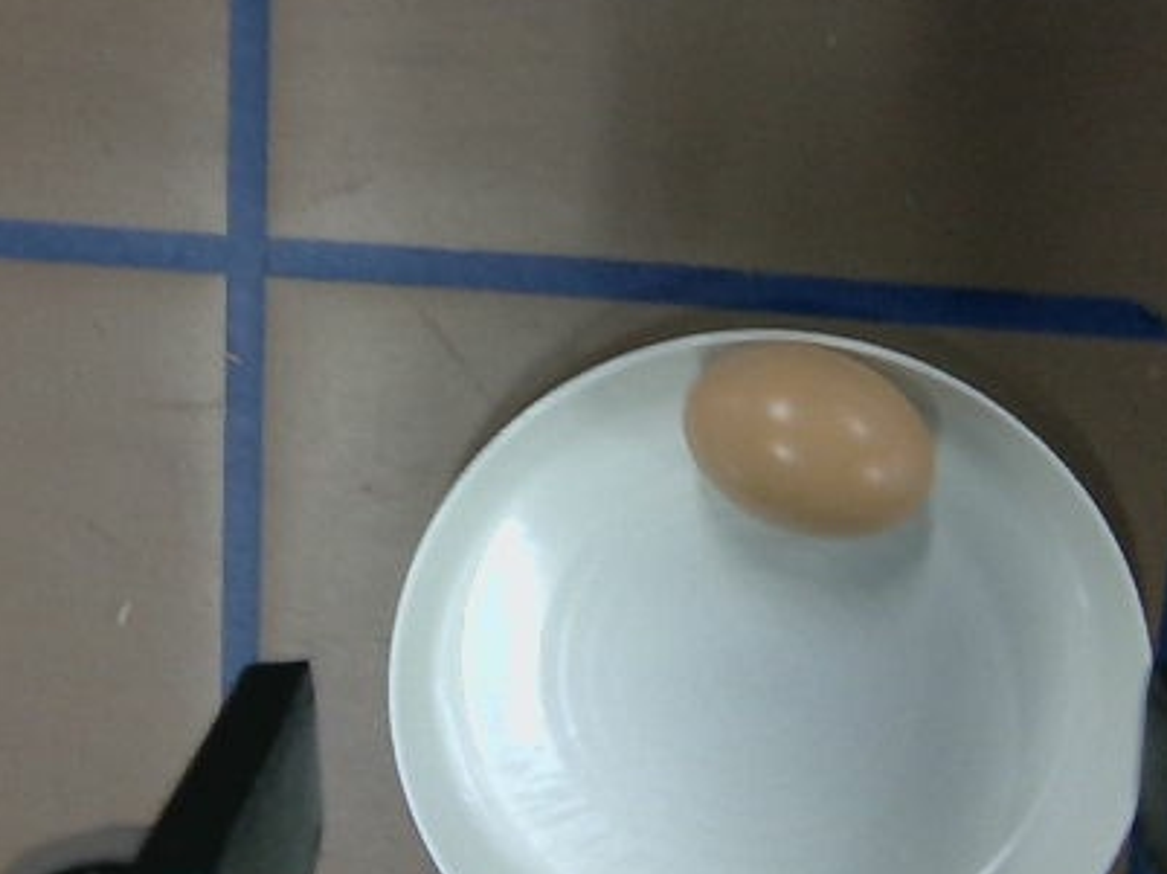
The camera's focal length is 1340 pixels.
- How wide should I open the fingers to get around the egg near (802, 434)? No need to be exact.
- roughly 6 centimetres
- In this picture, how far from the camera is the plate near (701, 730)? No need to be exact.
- roughly 34 centimetres
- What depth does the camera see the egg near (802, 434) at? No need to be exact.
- roughly 32 centimetres
